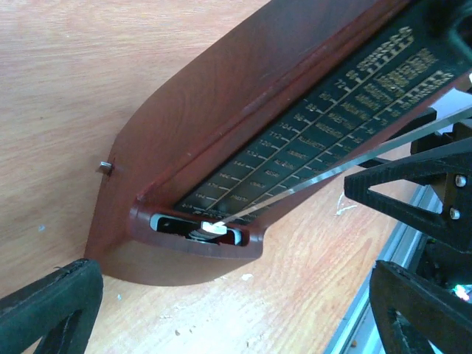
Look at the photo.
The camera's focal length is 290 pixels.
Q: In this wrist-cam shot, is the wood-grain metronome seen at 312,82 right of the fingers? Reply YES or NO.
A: YES
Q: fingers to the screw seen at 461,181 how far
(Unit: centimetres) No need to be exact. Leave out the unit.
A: 15
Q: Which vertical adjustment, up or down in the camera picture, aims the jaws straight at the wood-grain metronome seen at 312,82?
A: up
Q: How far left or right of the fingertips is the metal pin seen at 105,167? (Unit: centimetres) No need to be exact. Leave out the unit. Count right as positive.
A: -8
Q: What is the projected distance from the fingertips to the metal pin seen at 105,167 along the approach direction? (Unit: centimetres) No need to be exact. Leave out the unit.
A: 9
